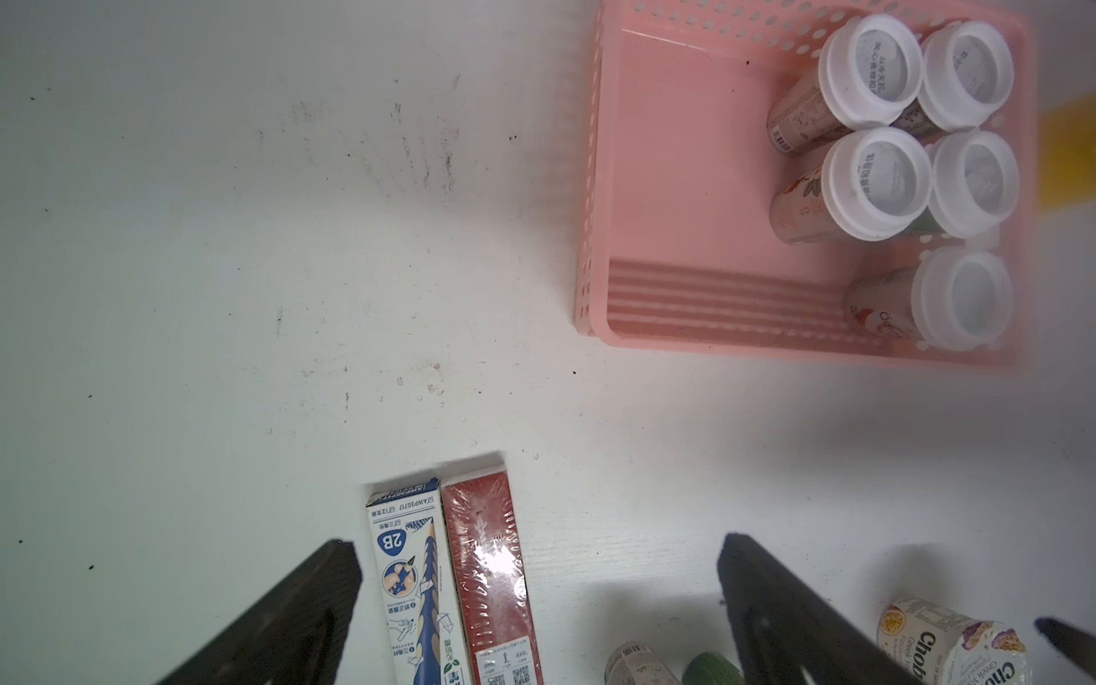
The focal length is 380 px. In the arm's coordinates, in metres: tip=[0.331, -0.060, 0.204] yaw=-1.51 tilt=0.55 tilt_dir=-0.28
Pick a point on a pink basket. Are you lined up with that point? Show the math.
Pink basket: pixel (690, 279)
Spot straight below the gripper: (490, 421)
Gap right in the image ≈ 0.165 m
Gap up in the image ≈ 0.105 m
Image right, in the arm's axes = (cos(yaw), sin(yaw)) = (cos(-1.51), sin(-1.51)) = (0.061, -0.998)
Image up, in the arm's axes = (-sin(yaw), cos(yaw)) = (0.998, 0.061)
Move = gap right × image right + gap up × image up = 0.165 × (0.061, -0.998) + 0.105 × (0.998, 0.061) = (0.115, -0.158) m
New position = tip + move = (0.331, -0.060) + (0.115, -0.158) = (0.446, -0.218) m
Length of the move = √(0.115² + (-0.158)²) = 0.195 m
Lined up (within 0.02 m)? 0.195 ≥ 0.02, so no
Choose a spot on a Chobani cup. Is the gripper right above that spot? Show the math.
Chobani cup: pixel (949, 648)
Spot straight below the gripper: (490, 421)
Gap right in the image ≈ 0.350 m
Gap up in the image ≈ -0.167 m
Image right, in the arm's axes = (cos(yaw), sin(yaw)) = (cos(-1.51), sin(-1.51)) = (0.061, -0.998)
Image up, in the arm's axes = (-sin(yaw), cos(yaw)) = (0.998, 0.061)
Move = gap right × image right + gap up × image up = 0.350 × (0.061, -0.998) + (-0.167) × (0.998, 0.061) = (-0.145, -0.359) m
New position = tip + move = (0.331, -0.060) + (-0.145, -0.359) = (0.186, -0.419) m
Length of the move = √((-0.145)² + (-0.359)²) = 0.387 m
Lined up (within 0.02 m)? 0.387 ≥ 0.02, so no
